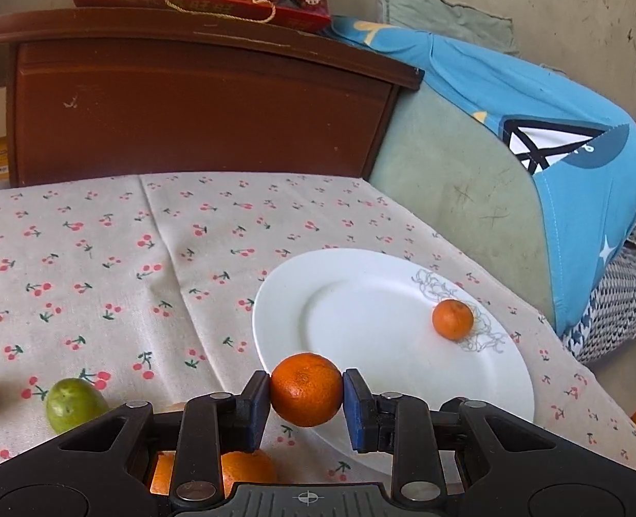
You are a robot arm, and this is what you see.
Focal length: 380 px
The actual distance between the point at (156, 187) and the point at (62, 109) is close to 13.2cm.
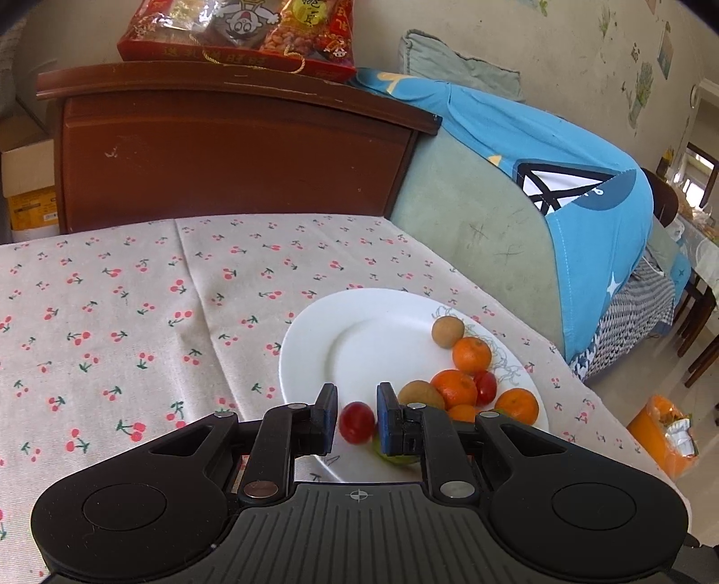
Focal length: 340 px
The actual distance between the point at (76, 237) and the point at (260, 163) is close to 21.6cm.
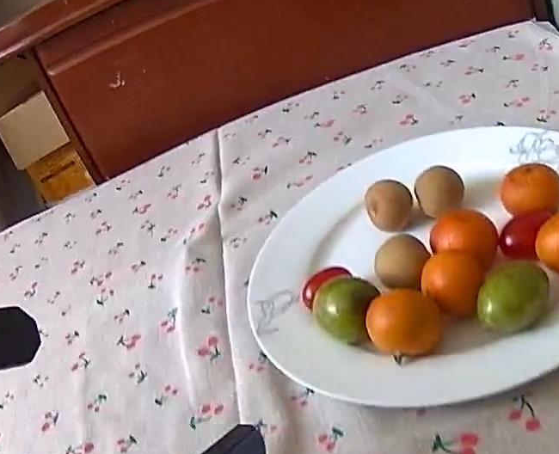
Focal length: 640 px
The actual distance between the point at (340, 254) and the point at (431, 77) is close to 20.9cm.
